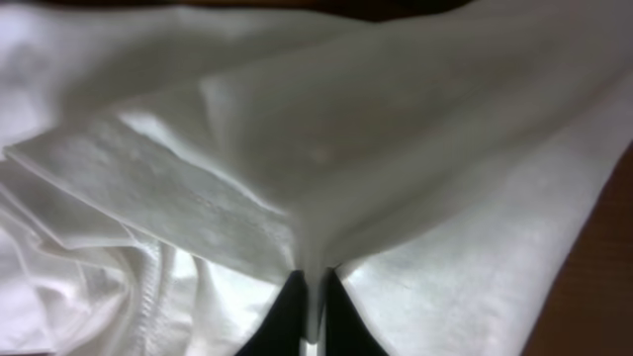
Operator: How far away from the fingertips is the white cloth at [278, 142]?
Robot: 2.1in.
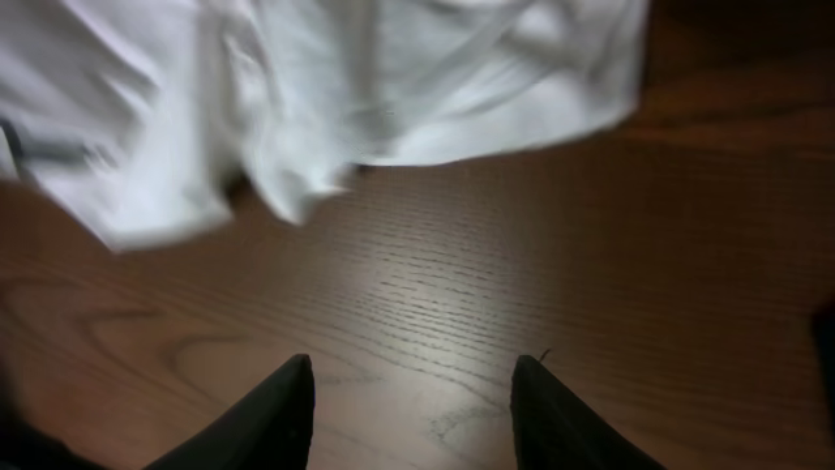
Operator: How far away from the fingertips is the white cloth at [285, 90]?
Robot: 8.6in.
